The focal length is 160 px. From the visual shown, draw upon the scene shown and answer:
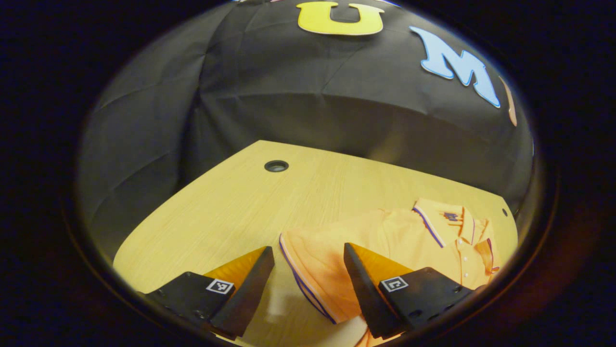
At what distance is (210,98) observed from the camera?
52.6cm

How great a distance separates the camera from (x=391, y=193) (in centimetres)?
28.4

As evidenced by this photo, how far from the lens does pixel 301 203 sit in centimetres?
24.7

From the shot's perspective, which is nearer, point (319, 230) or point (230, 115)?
point (319, 230)

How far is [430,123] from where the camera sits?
35.1 centimetres

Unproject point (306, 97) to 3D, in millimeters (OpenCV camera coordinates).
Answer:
(-2, -294, 443)

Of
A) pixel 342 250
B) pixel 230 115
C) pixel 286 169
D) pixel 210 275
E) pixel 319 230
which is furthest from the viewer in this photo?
pixel 230 115

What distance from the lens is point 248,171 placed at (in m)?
0.323

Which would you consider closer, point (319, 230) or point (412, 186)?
point (319, 230)

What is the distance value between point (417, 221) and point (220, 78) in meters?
0.848

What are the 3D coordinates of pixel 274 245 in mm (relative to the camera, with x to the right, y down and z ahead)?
(-42, 99, 174)

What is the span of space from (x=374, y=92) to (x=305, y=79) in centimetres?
22.4

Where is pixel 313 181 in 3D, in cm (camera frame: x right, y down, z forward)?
(1.1, 1.2, 30.5)

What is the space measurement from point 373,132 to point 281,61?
42.4cm

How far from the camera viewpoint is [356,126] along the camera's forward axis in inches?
17.63

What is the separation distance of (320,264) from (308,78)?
540 millimetres

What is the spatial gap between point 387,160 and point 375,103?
0.220 m

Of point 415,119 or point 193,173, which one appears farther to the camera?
point 193,173

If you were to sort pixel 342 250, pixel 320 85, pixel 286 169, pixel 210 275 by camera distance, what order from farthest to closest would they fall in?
1. pixel 320 85
2. pixel 286 169
3. pixel 342 250
4. pixel 210 275

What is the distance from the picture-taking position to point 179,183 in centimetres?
71.6

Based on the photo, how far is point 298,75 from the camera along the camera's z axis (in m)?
0.406

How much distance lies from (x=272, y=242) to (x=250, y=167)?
0.713 feet

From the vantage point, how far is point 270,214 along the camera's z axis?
0.727 feet
